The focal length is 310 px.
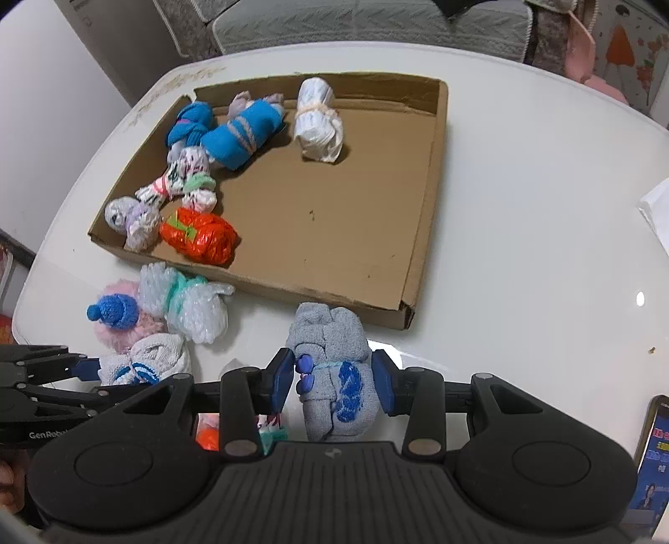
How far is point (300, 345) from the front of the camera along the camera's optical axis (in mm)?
130

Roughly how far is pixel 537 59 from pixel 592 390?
0.953m

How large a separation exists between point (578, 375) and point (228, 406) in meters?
0.225

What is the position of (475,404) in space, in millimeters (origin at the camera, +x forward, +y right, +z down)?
(80, 39, 34)

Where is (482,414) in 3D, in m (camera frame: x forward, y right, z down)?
(0.071, 0.037, 0.033)

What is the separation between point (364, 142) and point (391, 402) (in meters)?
0.215

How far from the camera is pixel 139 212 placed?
0.708ft

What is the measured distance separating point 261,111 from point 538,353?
0.948 ft

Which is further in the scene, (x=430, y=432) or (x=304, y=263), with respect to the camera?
(x=304, y=263)

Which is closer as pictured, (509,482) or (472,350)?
(509,482)

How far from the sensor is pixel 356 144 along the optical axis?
0.782 feet

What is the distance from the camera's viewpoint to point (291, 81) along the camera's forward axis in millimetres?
252

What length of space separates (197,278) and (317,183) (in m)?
0.114

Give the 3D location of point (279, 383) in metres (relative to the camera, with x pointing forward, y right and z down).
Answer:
(0.101, -0.021, 0.032)

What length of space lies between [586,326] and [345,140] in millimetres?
246

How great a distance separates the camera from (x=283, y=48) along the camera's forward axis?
355 millimetres

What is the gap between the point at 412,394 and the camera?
93mm

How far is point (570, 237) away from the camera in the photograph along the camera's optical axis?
0.660 feet

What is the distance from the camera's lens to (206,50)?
766mm

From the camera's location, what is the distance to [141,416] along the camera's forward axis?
0.059m

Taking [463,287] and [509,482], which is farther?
[463,287]

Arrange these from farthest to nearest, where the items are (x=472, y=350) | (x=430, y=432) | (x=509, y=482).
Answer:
(x=472, y=350)
(x=430, y=432)
(x=509, y=482)

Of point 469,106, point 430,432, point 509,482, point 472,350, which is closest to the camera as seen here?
point 509,482
